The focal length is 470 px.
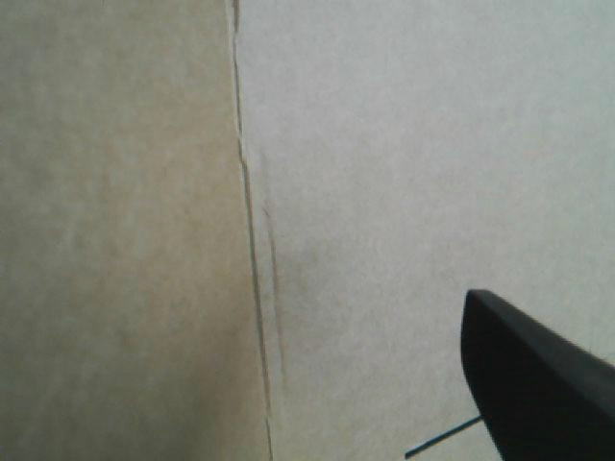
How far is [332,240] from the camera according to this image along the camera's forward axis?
0.542 ft

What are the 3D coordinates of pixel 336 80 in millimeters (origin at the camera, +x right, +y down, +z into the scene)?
(11, -41, 152)

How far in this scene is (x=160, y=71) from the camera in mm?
126

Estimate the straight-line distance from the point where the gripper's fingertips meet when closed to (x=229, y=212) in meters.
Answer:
0.046

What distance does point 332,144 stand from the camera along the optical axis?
0.157 meters

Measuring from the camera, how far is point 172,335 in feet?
0.475

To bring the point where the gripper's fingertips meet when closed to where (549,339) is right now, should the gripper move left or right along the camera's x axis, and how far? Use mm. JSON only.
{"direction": "right", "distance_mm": 45}

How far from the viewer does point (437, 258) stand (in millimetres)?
192

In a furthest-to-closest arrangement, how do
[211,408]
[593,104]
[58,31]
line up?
[593,104]
[211,408]
[58,31]

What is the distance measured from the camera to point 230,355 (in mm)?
156

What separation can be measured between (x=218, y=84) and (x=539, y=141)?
0.471 ft

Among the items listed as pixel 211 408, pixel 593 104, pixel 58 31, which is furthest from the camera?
pixel 593 104

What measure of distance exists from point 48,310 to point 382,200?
0.362ft

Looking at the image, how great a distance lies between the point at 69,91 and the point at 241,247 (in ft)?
0.210

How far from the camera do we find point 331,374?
0.179m

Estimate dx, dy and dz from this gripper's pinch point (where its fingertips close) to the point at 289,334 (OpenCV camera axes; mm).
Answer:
(-6, 13, 46)

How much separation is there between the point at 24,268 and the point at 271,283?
0.071 m

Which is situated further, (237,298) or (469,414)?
(469,414)

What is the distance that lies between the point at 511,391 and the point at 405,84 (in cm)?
10.6

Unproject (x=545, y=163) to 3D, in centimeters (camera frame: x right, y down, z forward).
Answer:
(10.6, -1.9, 21.0)

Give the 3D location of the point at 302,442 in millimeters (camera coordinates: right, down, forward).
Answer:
(-1, 88, 179)

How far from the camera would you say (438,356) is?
20.6 cm

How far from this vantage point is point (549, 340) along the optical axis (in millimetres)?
90

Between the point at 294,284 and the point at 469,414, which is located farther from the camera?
the point at 469,414

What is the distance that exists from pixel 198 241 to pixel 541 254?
0.164 m

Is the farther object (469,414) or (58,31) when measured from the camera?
(469,414)

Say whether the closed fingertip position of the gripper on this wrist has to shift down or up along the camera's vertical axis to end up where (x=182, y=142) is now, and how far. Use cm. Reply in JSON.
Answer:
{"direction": "up", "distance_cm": 5.0}
